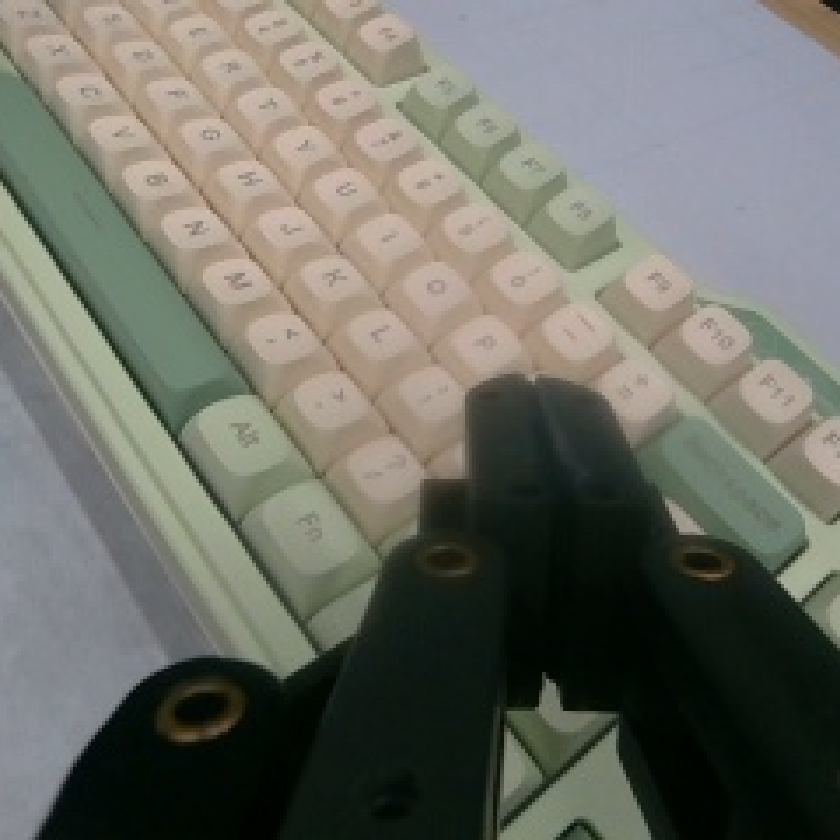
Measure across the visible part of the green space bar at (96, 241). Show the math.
Real size ≈ 1.7 cm
Endpoints: (62, 265), (126, 222)
Size in the image = sqrt((126 - 62)^2 + (265 - 222)^2) = 77 px
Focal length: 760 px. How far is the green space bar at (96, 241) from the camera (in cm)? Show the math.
Depth = focal length * real size / size in the image = 760 * 1.7 / 77 = 16.8 cm
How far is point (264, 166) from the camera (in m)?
0.191
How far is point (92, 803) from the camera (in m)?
0.051
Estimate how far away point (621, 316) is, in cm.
18.6
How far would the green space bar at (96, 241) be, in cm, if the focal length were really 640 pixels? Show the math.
Depth = focal length * real size / size in the image = 640 * 1.7 / 77 = 14.1 cm
